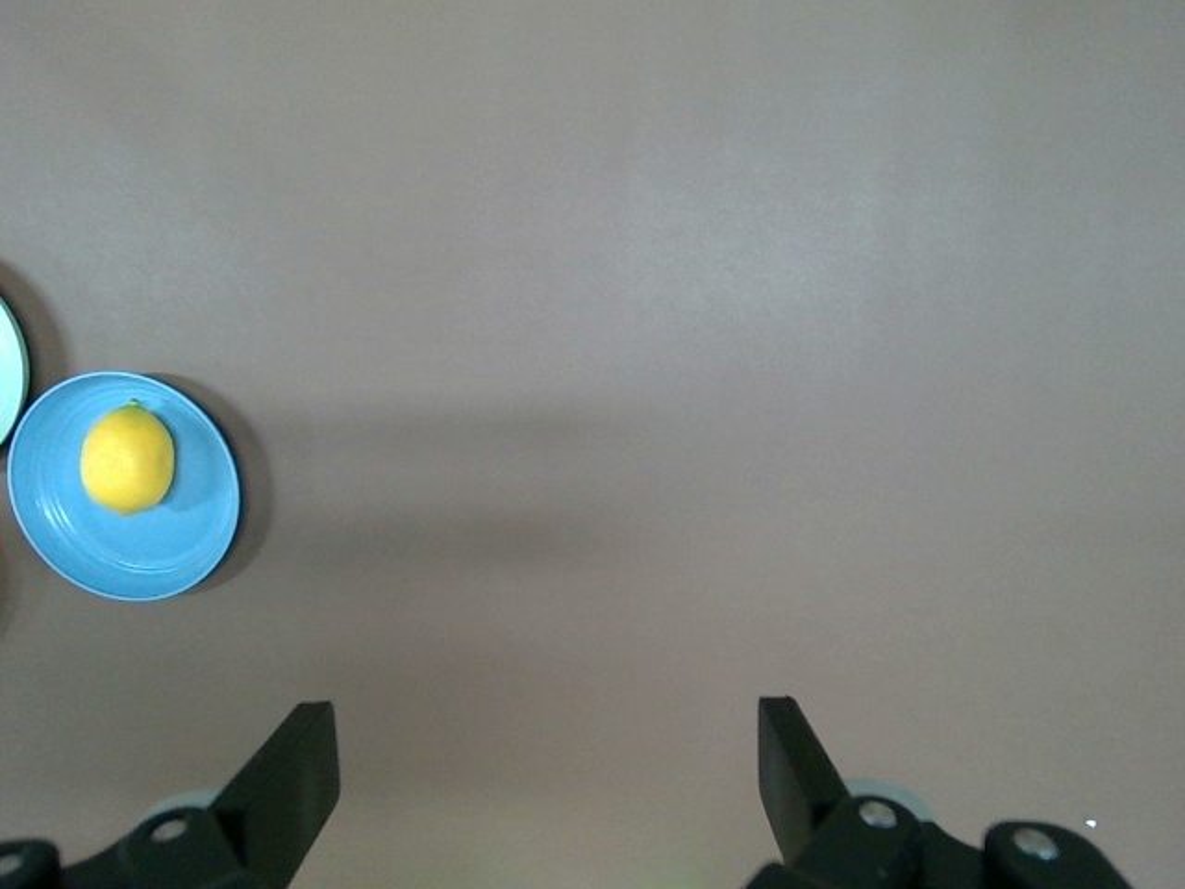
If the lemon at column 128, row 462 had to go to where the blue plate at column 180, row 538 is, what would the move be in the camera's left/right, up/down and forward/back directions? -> 8 millimetres right, 67 millimetres down and 57 millimetres forward.
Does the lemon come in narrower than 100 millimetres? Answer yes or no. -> Yes.
